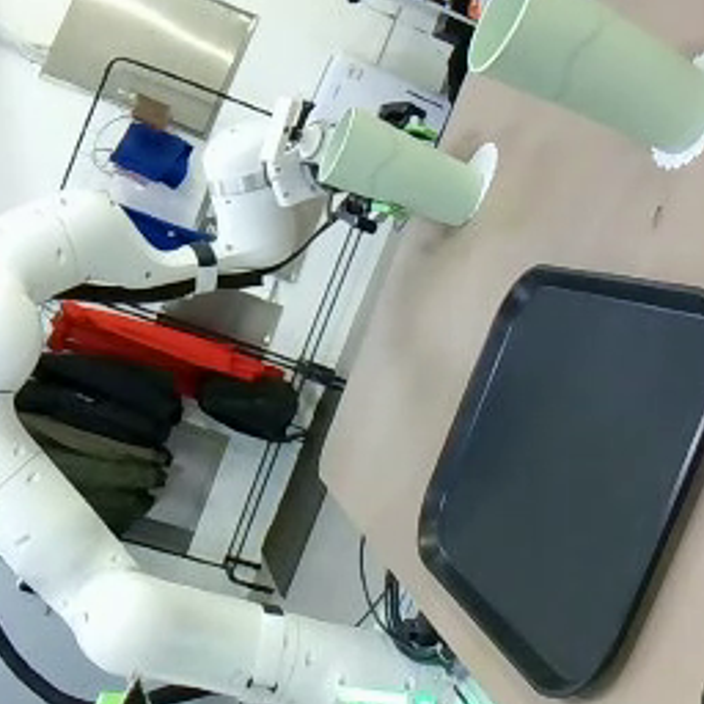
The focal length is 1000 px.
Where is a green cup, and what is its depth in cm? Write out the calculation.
Pixel: (372, 160)
Edges: (394, 204), (413, 138)
Apparent span = sqrt((413 - 394)^2 + (204 - 138)^2) = 69 px
True span: about 7.4 cm
Depth = focal length * true span / apparent span = 1000 * 7.4 / 69 = 107.2 cm
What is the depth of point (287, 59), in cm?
419.7
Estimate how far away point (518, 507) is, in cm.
72.8
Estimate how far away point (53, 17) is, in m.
3.929
